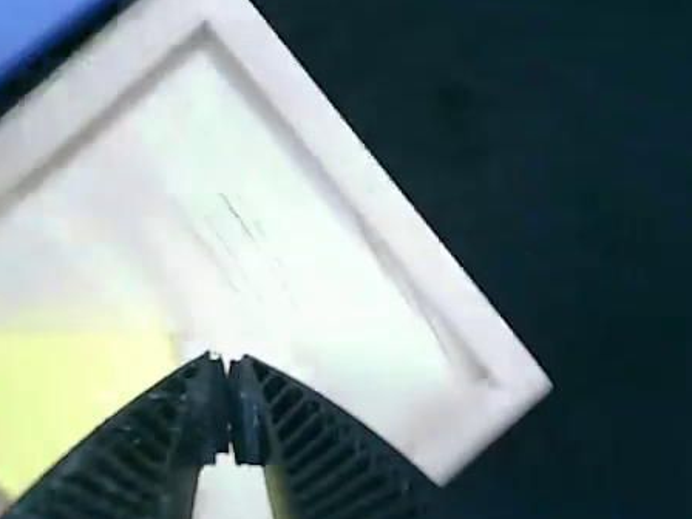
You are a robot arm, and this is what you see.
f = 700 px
- What distance separates the square wooden tray near (382, 210) from the camera?
A) 0.34 m
B) 0.17 m
- B
- What distance separates the yellow triangle near (14, 385) from the camera?
A) 0.04 m
B) 0.28 m
C) 0.15 m
D) 0.08 m
- C
- What distance separates point (461, 371) from the camera?
A) 0.84 m
B) 0.38 m
C) 0.17 m
- C
- What distance separates point (346, 342) from the camera?
A) 0.04 m
B) 0.17 m
C) 0.09 m
- B
- What distance separates point (184, 356) from the camera?
A) 0.23 m
B) 0.16 m
C) 0.33 m
- B
